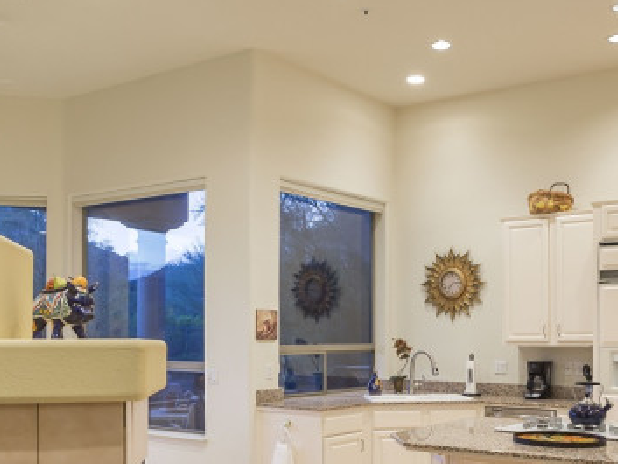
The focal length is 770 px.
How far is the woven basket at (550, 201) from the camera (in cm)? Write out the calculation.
Edge pixels: (527, 203), (573, 195)
True span ~ 35.4 cm
Span in the image = sqrt((573 - 527)**2 + (203 - 195)**2) = 47 px
Distance from the camera = focal length * true span / span in the image = 770 * 35.4 / 47 = 580.0 cm
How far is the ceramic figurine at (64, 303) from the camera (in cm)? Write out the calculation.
Edge pixels: (32, 306), (95, 306)
True span ~ 25.5 cm
Span in the image = 95 - 32 = 63 px
Distance from the camera = focal length * true span / span in the image = 770 * 25.5 / 63 = 311.7 cm
